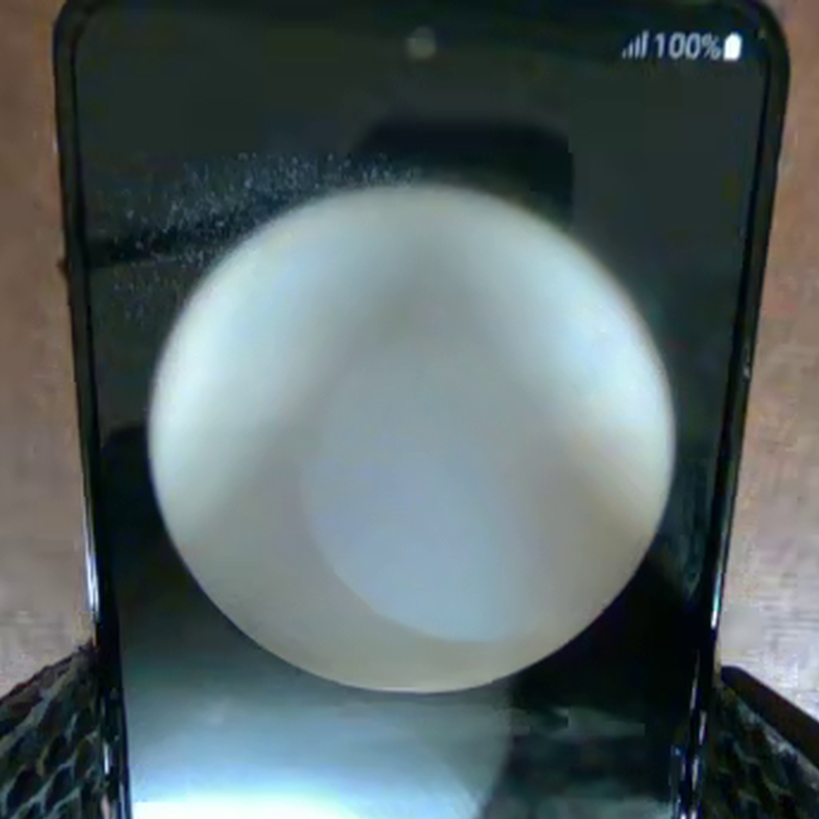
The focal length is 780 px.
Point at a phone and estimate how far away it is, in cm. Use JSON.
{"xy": [254, 106], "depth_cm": 8.0}
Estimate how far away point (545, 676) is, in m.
0.093
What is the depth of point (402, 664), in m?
0.091
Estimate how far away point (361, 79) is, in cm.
7.9
